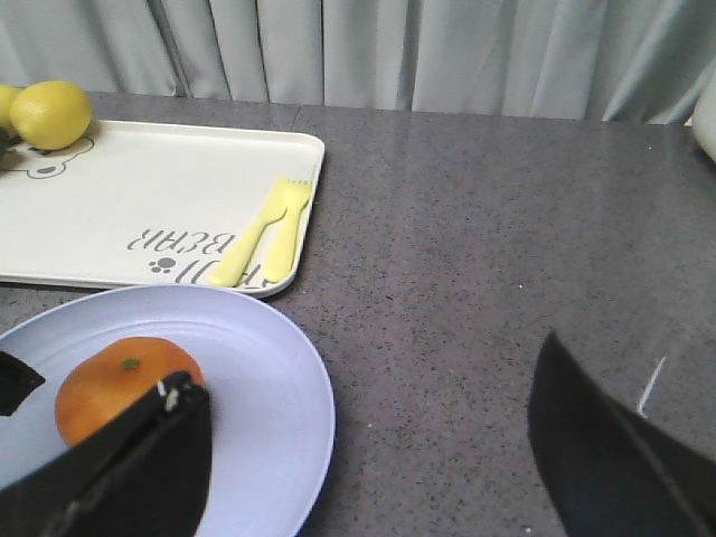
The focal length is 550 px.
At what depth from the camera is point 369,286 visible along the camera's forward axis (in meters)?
0.434

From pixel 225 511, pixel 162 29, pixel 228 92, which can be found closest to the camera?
pixel 225 511

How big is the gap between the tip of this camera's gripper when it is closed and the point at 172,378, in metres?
0.040

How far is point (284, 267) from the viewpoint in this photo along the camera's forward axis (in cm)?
43.6

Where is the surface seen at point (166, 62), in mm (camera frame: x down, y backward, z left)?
(-237, -681, 231)

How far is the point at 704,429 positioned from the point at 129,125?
0.596 m

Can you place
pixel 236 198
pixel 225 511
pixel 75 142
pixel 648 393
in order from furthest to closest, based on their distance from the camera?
pixel 75 142 > pixel 236 198 > pixel 648 393 > pixel 225 511

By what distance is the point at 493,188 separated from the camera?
558 millimetres

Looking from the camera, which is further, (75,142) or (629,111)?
(629,111)

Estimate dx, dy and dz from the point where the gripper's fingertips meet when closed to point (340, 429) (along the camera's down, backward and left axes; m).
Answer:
(0.072, -0.216, 0.011)

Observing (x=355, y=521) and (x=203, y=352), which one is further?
(x=203, y=352)

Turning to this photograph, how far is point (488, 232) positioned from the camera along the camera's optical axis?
19.58 inches

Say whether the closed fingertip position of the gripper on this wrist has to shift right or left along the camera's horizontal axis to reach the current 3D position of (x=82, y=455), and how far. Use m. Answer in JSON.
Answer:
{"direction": "left", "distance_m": 0.043}

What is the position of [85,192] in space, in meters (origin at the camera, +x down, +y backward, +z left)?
(-0.059, -0.520, 0.252)

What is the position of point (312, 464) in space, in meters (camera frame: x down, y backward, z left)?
(0.110, -0.290, 0.022)

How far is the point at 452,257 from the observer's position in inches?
18.35

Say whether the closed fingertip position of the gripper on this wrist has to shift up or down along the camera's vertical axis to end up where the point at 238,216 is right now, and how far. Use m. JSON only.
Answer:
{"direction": "up", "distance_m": 0.067}

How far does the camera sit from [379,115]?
68.6 cm

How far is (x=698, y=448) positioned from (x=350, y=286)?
0.815ft

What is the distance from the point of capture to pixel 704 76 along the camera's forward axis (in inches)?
25.83

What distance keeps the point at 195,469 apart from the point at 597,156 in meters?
0.614

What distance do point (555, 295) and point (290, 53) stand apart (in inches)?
17.12

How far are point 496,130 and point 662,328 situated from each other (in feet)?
1.087

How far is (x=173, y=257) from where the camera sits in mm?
450

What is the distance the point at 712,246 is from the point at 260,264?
39.4 centimetres

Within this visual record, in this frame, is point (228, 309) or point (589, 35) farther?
point (589, 35)

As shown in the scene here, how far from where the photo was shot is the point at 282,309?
0.411 meters
